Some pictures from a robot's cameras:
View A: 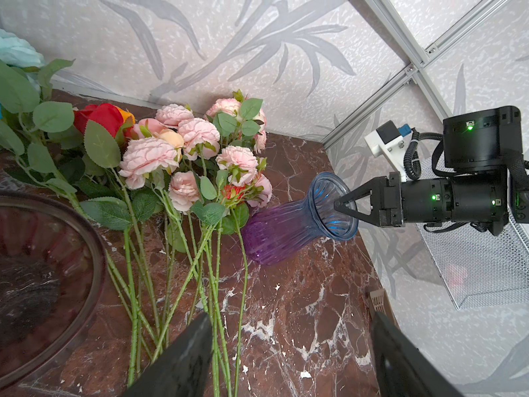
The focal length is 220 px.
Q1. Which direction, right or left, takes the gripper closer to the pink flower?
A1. left

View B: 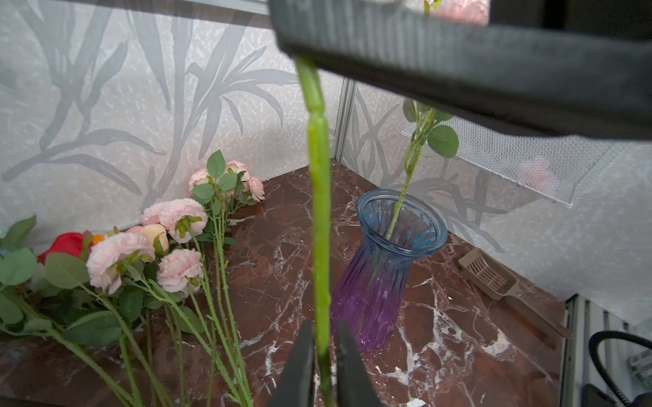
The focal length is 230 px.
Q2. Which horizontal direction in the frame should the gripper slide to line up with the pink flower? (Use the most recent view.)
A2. left

